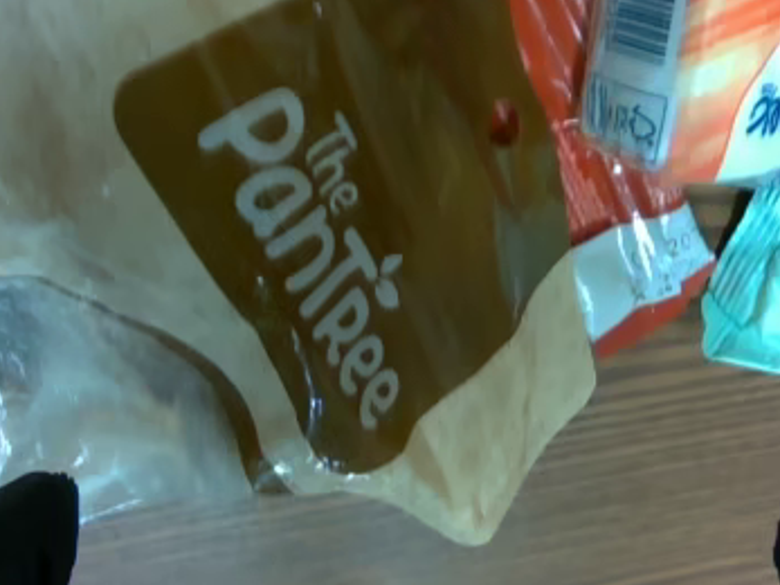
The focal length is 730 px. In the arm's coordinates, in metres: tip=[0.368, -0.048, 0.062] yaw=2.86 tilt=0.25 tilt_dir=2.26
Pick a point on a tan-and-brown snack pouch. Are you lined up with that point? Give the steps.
Tan-and-brown snack pouch: pixel (165, 138)
Going straight down, the gripper lands at: (366, 243)
Error right in the picture ≈ -0.030 m
Error up in the picture ≈ 0.041 m
Picture right, in the arm's axes = (cos(yaw), sin(yaw)) = (cos(2.86), sin(2.86)) = (-0.961, 0.278)
Picture up, in the arm's axes = (-sin(yaw), cos(yaw)) = (-0.278, -0.961)
Move = error right * picture right + error up * picture up = -0.030 * (-0.961, 0.278) + 0.041 * (-0.278, -0.961) = (0.017, -0.048) m
New position = tip + move = (0.368, -0.048) + (0.017, -0.048) = (0.385, -0.096) m
Length of the move = sqrt(0.017^2 + (-0.048)^2) = 0.051 m
Lined up (within 0.02 m)? 0.051 >= 0.02, so no
